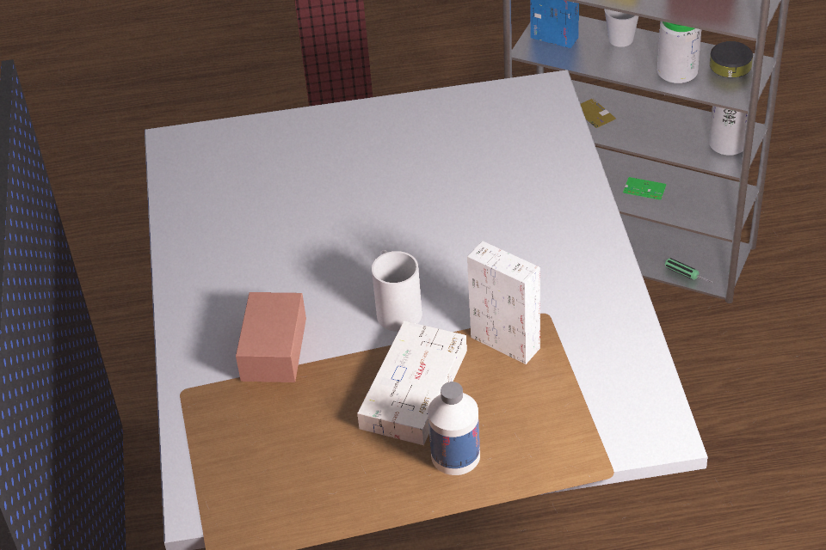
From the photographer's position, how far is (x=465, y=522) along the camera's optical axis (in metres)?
3.115

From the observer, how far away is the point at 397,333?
92.50 inches

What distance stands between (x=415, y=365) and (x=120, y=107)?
2.030m

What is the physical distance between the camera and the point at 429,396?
2260mm

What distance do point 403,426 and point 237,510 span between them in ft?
0.855

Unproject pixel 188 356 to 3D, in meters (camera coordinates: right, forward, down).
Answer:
(-0.340, 2.393, 0.123)

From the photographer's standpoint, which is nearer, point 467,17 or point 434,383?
point 434,383

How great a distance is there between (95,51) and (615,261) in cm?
222.6

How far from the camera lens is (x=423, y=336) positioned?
7.687 feet

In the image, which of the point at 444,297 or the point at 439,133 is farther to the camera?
the point at 439,133

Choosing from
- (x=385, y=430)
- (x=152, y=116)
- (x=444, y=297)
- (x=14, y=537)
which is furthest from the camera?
(x=152, y=116)

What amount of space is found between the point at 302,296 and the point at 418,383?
24.5 cm

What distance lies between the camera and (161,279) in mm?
2512

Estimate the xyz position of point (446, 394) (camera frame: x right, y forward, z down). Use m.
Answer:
(0.046, 2.123, 0.160)

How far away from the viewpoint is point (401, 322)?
7.840 feet

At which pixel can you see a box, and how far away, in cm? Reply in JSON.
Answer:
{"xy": [411, 381], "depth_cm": 228.2}

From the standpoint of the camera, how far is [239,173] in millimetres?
2682

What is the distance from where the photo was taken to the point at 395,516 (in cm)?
216.0
